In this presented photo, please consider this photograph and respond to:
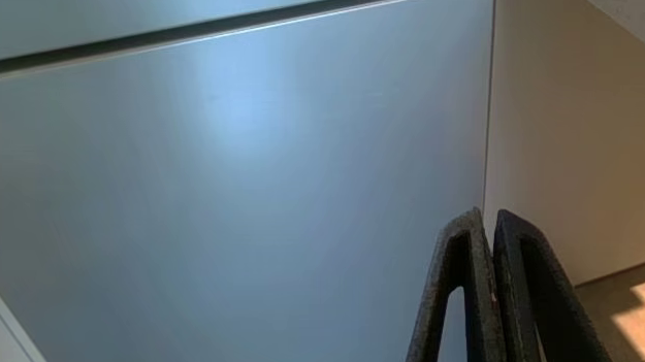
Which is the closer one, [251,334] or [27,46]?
[27,46]

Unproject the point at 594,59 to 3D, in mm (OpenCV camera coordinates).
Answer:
(384, -174, 931)

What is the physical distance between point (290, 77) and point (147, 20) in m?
0.15

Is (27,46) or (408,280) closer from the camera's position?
(27,46)

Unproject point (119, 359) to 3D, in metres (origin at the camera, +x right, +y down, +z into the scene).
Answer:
(-0.268, 0.241, 0.942)

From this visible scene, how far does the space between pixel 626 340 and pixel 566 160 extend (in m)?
0.47

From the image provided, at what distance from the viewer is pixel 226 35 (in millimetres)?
715

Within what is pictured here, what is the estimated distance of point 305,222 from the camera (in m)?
0.89

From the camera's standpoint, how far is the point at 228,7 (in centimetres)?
70.2

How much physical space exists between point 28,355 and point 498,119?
0.74 m

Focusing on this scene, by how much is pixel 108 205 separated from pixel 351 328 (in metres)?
0.41

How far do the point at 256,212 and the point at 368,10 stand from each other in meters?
0.28

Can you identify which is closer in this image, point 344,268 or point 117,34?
point 117,34

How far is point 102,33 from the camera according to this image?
0.69m

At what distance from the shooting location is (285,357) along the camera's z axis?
1.03 metres

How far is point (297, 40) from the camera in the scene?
29.03 inches

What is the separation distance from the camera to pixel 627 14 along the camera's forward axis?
58.9 centimetres

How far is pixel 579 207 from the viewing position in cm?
112.4

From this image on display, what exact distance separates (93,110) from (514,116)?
1.760 ft

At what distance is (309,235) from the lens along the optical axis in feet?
2.95

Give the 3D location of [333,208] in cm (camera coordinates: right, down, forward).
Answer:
(1.7, 3.6, 88.2)
